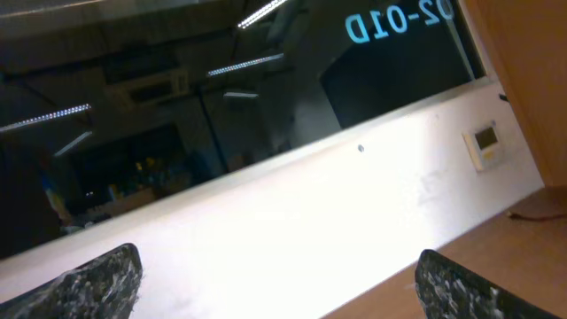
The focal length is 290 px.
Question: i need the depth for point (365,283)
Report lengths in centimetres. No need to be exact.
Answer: 72cm.

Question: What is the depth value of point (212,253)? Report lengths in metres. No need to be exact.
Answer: 0.62m.

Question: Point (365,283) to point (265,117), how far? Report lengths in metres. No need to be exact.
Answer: 0.49m.

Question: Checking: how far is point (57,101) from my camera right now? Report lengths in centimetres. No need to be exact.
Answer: 61cm.

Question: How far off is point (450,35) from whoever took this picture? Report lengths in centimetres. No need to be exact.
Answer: 96cm.

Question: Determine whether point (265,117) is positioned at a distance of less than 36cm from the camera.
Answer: Nope.

